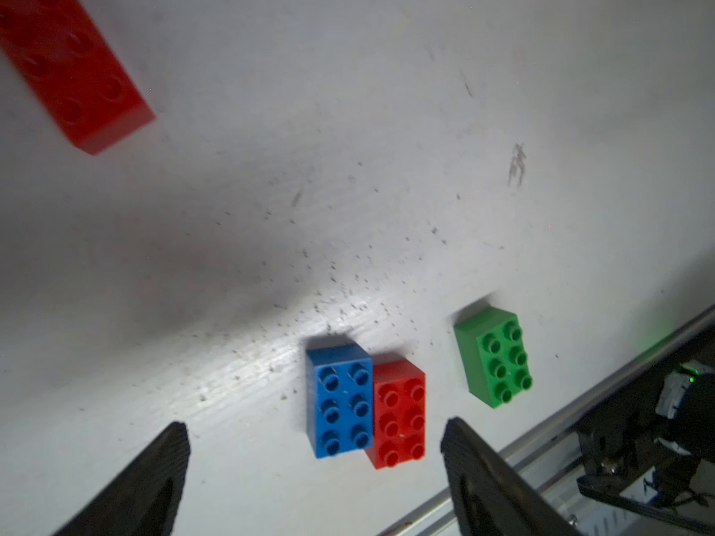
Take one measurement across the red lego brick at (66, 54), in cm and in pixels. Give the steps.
Actual size ≈ 3.1 cm
Edge pixels: (27, 83), (98, 31)
Size in pixels = √((98 - 27)² + (83 - 31)²) = 88 px
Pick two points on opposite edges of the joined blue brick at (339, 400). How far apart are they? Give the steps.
Actual size ≈ 3.4 cm
Edge pixels: (307, 401), (372, 400)
Size in pixels = √((372 - 307)² + (401 - 400)²) = 65 px
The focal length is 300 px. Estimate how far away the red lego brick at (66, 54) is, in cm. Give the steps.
Distance from the camera = focal length · actual size / size in pixels = 300 · 3.1 / 88 = 10.6 cm
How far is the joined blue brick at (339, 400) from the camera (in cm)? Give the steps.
Distance from the camera = focal length · actual size / size in pixels = 300 · 3.4 / 65 = 15.7 cm
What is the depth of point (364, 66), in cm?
16.0
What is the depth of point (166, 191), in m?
0.141
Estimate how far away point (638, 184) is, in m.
0.226
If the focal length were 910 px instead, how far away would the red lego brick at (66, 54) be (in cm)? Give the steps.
Distance from the camera = focal length · actual size / size in pixels = 910 · 3.1 / 88 = 32.1 cm
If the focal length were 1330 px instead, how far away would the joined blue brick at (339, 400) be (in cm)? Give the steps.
Distance from the camera = focal length · actual size / size in pixels = 1330 · 3.4 / 65 = 69.6 cm
